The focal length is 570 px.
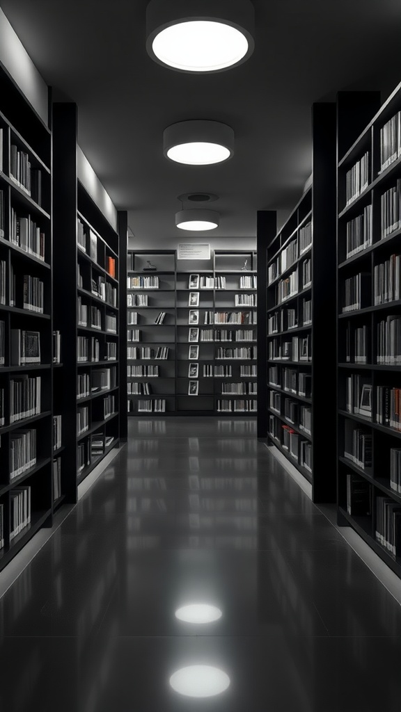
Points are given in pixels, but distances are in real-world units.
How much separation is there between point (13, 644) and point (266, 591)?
128 cm

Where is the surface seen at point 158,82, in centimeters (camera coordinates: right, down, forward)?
(-34, -220, 456)

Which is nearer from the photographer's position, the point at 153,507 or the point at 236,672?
the point at 236,672

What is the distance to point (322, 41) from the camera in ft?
12.9

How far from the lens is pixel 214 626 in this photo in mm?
2582

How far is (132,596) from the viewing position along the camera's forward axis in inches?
115

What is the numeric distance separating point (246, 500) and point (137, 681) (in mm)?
2867

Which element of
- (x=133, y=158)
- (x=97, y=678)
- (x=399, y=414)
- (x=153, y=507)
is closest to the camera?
(x=97, y=678)

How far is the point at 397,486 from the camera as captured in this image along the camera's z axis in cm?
310

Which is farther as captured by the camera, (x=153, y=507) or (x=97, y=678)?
(x=153, y=507)

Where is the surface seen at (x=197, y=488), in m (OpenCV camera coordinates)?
(-0.03, 1.26, 5.40)

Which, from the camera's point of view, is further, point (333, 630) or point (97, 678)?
point (333, 630)

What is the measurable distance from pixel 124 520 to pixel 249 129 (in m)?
3.86

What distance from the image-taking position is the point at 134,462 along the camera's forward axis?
6.77 m

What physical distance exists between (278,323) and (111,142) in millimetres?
3243

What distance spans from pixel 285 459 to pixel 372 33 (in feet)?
15.0

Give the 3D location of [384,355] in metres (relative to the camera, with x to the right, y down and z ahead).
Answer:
(1.08, 0.00, 3.32)

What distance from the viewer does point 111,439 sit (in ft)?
24.7

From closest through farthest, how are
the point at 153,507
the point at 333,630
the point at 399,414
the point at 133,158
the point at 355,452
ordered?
the point at 333,630 → the point at 399,414 → the point at 355,452 → the point at 153,507 → the point at 133,158

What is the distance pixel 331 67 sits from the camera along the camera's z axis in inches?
168

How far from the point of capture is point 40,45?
3938 mm

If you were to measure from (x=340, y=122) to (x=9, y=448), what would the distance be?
3.46 meters

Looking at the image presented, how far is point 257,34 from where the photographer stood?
386 centimetres
